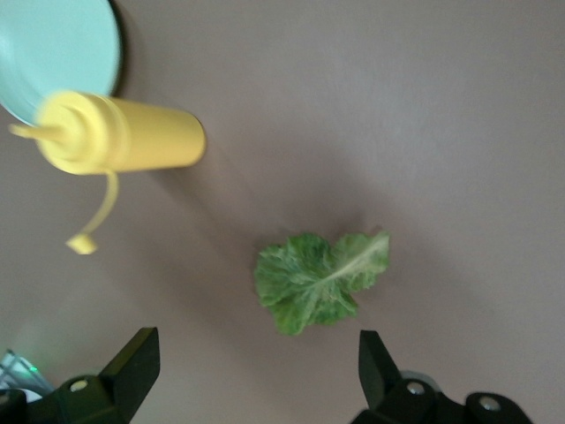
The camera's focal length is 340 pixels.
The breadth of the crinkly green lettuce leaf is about 10.6 centimeters.
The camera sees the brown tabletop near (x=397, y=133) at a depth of 35.3 centimeters.
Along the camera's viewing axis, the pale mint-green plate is 41.8 centimeters out.
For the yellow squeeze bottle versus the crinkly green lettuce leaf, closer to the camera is the yellow squeeze bottle.
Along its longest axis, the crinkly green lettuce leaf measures 15.8 centimeters.
